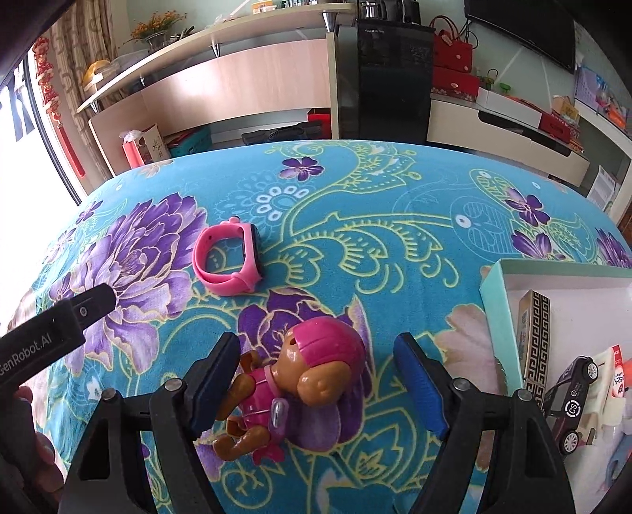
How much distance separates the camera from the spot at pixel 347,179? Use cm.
Approximately 20.6 cm.
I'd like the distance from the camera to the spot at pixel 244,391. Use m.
Approximately 0.093 m.
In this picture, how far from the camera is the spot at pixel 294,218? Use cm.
Approximately 18.4 cm.
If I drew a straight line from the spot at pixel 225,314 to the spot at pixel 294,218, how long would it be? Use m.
Approximately 0.089 m.
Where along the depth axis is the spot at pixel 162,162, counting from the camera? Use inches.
Approximately 12.1 in.
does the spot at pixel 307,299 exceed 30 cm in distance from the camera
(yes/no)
No.
